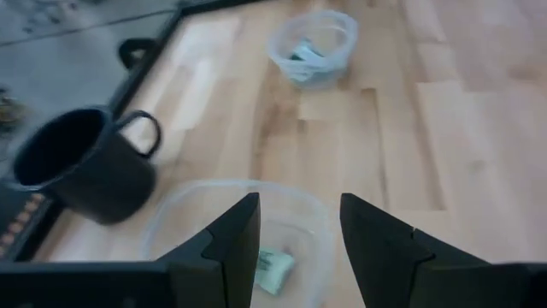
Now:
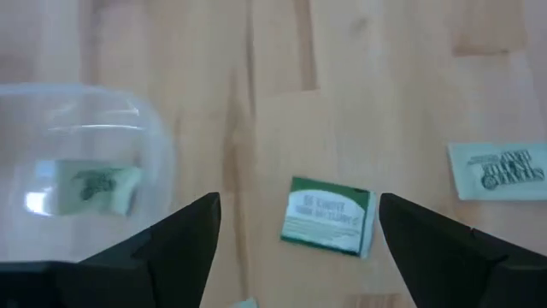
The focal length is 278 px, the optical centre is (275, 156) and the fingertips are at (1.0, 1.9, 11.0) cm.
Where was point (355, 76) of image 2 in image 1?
[479, 204]
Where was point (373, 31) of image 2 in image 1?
[490, 171]
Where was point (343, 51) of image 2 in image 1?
[465, 184]
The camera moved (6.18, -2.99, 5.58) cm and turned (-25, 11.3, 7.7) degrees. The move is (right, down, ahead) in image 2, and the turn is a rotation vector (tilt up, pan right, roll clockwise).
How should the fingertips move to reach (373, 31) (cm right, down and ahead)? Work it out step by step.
Match in image 1: (490, 171)
Lens distortion: small
Corrected for the turn = (490, 171) rotated by (25, -11.3, -7.7) degrees = (420, 25)
Disparity in x = 420 - 373 = 47 px
Pixels from centre = 420 - 275 = 145 px
Depth = (focal length * move right - pixels from centre * move ahead) / disparity = (278 * 6.18 - 145 * 5.58) / 47 = (1718.04 - 809.1) / 47 = 908.94 / 47 = 19.3 cm
Right of the camera = (x - centre x) * depth / focal length = (373 - 275) * 19.3 / 278 = 6.8 cm
Down from the camera = (y - centre y) * depth / focal length = (31 - 156) * 19.3 / 278 = -8.7 cm
Offset = (right, down, depth) - fingertips = (6.8, -8.7, 19.3) - (1.0, 1.9, 11.0) = (5.8, -10.6, 8.3) cm
Between the fingers? no
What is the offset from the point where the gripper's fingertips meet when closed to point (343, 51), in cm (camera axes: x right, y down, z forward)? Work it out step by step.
Match in image 1: (465, 184)
Lens distortion: small
Corrected for the turn = (465, 184) rotated by (25, -11.3, -7.7) degrees = (397, 41)
Disparity in x = 397 - 343 = 54 px
Pixels from centre = 397 - 275 = 122 px
Depth = (focal length * move right - pixels from centre * move ahead) / disparity = (278 * 6.18 - 122 * 5.58) / 54 = (1718.04 - 680.76) / 54 = 1037.28 / 54 = 19.2 cm
Right of the camera = (x - centre x) * depth / focal length = (343 - 275) * 19.2 / 278 = 4.7 cm
Down from the camera = (y - centre y) * depth / focal length = (51 - 156) * 19.2 / 278 = -7.3 cm
Offset = (right, down, depth) - fingertips = (4.7, -7.3, 19.2) - (1.0, 1.9, 11.0) = (3.7, -9.2, 8.2) cm
Between the fingers? no
